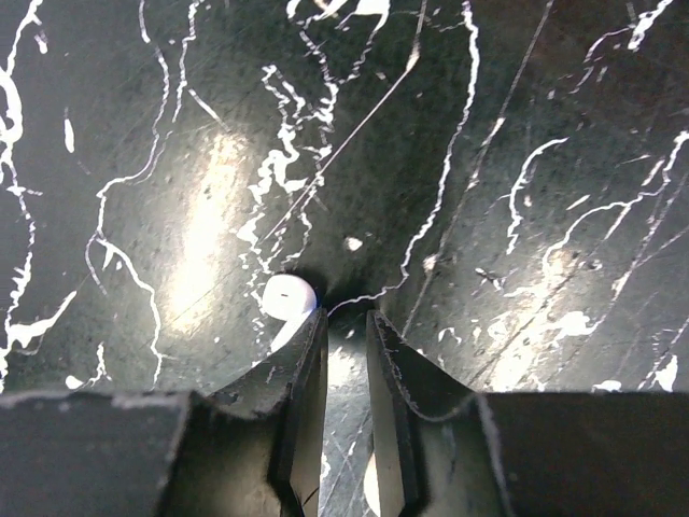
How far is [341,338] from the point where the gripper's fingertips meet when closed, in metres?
0.010

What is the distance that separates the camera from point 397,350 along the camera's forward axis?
0.102 m

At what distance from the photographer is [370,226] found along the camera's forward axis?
14.3cm

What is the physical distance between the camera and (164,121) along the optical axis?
137 millimetres

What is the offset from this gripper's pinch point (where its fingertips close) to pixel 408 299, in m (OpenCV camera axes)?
(0.023, -0.006, 0.001)

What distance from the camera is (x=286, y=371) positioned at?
90 mm

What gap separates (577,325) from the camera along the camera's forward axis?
149 mm

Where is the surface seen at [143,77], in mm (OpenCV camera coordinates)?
(-66, -60, 134)

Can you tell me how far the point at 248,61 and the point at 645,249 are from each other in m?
0.144

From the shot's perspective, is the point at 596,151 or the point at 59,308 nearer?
the point at 596,151

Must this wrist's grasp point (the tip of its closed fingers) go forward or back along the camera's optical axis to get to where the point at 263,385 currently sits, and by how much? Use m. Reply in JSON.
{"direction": "back", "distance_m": 0.067}

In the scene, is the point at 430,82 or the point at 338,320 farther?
the point at 338,320

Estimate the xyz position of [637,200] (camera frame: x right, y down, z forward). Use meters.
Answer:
(0.095, -0.020, 0.136)

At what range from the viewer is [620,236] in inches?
5.50

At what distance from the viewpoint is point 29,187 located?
0.478ft

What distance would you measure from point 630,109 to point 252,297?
138mm

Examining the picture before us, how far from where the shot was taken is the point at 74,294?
15.6 centimetres

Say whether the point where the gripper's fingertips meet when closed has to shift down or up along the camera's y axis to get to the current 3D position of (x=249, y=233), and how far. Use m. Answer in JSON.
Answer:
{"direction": "up", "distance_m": 0.030}

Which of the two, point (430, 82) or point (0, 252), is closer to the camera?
point (430, 82)

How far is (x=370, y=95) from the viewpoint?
0.132 metres

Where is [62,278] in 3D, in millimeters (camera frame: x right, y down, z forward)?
(-106, 6, 155)

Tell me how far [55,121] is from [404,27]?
118 millimetres

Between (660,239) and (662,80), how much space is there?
0.050 metres

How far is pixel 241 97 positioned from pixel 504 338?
122mm

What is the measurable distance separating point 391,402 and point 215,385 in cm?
11.2
